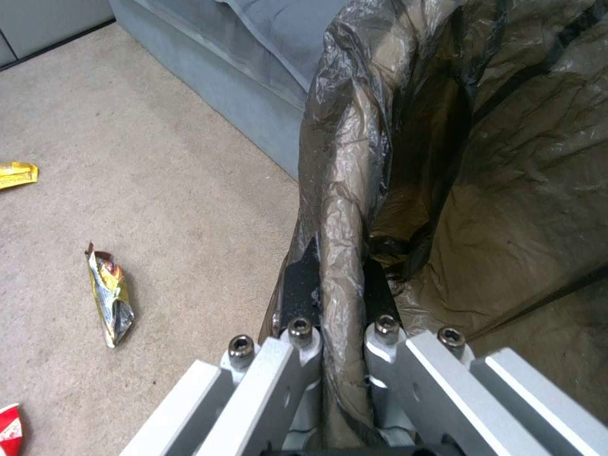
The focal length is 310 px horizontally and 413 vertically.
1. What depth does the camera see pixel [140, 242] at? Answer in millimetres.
Pixel [140, 242] sits about 693 mm away.
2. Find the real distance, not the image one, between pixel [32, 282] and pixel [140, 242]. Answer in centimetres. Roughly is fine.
23 cm or so.
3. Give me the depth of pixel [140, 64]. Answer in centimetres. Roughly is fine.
Close to 109 cm.
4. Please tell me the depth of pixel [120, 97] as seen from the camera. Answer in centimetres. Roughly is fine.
About 100 cm from the camera.
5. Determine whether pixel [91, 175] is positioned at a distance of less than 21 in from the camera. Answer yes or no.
no
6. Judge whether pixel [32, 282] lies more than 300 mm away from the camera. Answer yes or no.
yes
